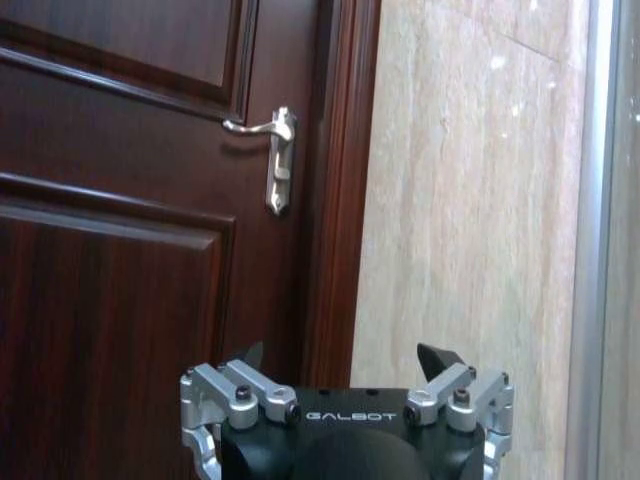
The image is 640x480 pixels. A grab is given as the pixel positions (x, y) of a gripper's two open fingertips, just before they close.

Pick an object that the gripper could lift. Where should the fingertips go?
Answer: [[265, 145], [267, 119]]

